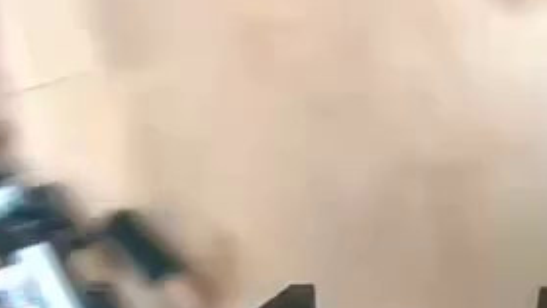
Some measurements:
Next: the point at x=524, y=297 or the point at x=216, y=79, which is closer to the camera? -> Looks like the point at x=524, y=297.
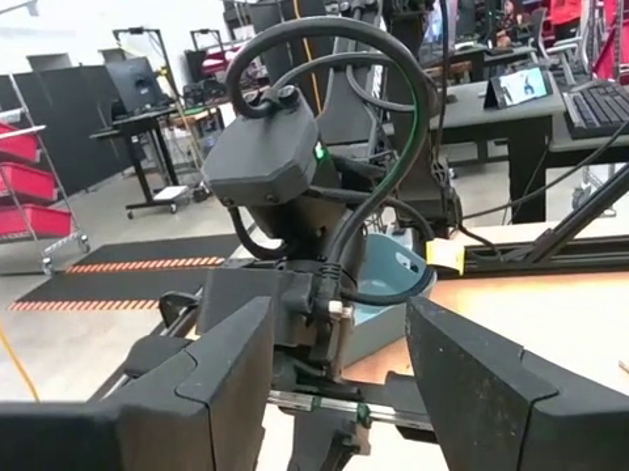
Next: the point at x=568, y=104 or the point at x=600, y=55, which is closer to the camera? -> Looks like the point at x=568, y=104.
